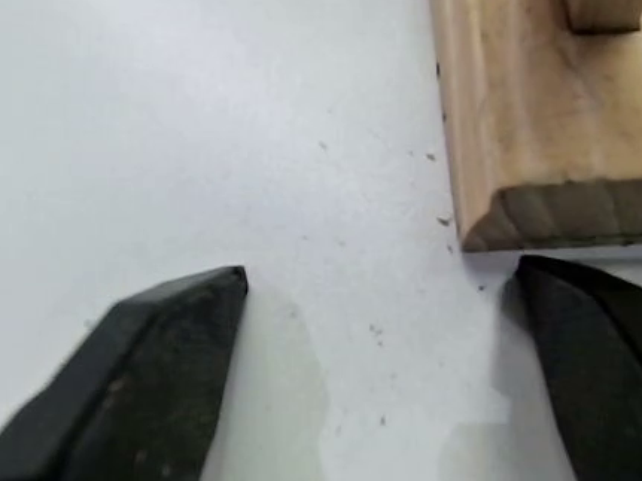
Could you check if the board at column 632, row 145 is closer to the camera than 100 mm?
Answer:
yes
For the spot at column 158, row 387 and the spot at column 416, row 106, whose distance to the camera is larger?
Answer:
The spot at column 416, row 106 is the farther one.
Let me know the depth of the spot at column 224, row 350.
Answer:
Somewhere near 81 mm.
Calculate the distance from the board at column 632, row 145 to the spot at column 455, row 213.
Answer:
Just about 37 mm.
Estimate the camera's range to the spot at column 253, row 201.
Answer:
Looks like 110 mm.
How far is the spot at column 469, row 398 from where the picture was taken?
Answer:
Close to 87 mm.
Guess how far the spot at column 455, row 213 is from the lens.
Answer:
It's roughly 101 mm from the lens.
